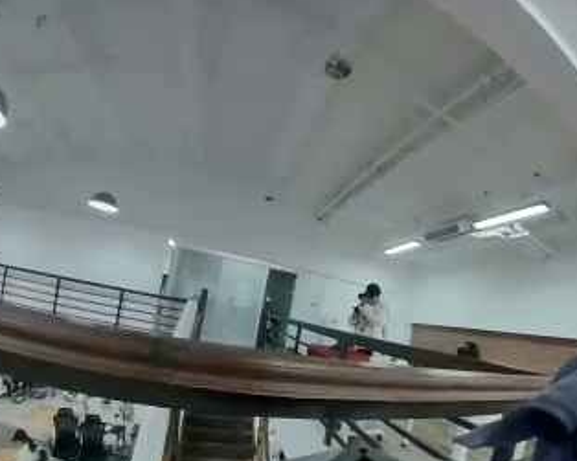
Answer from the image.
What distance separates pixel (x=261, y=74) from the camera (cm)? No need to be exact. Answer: 337
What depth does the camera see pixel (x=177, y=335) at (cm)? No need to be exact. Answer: 414
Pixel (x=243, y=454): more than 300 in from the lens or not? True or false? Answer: false
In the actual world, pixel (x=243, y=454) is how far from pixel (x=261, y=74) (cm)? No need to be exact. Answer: 540
